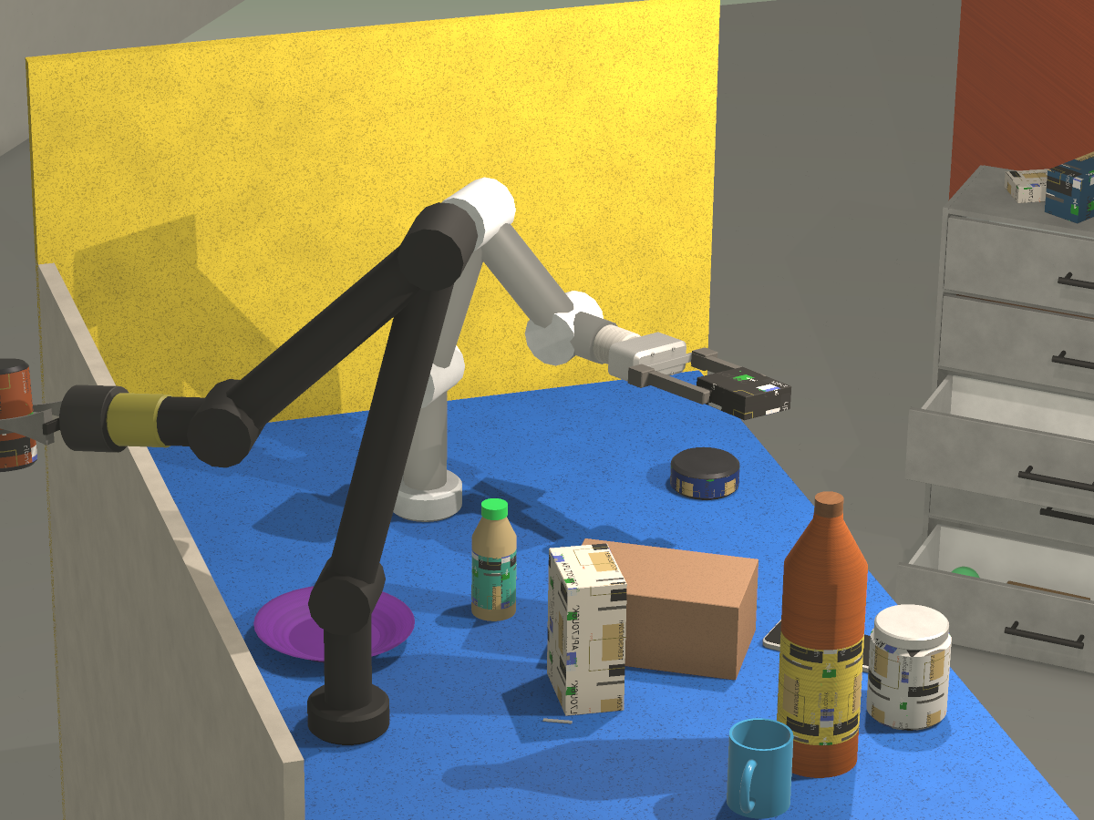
How much distance separates the camera from the jar located at column 909, row 667? (Unit: m)

3.99

How much distance separates the camera from the box located at column 586, row 629? (Unit: m)

4.01

How much distance separates the camera from the mug located at column 759, row 768? (Unit: m)

3.83

How much distance separates the camera from the spot at pixel column 739, row 568? (Unit: m)

4.17

How much distance separates the camera from the spot at pixel column 309, row 616? (Unit: m)

4.24

How much distance separates the camera from the spot at pixel column 655, row 583? (Unit: m)

4.13

